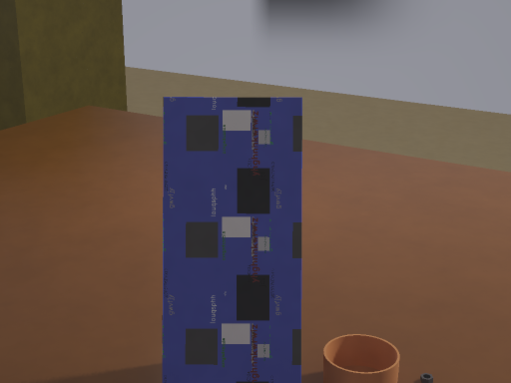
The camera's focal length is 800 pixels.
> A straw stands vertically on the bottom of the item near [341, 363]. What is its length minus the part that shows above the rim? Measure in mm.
30
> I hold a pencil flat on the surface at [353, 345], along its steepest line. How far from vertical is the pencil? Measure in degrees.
1
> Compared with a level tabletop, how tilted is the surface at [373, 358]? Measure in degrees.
88
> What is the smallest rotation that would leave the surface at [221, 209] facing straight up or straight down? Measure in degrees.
71
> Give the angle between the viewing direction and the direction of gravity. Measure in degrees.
71
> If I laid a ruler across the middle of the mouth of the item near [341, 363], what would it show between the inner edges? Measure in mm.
60
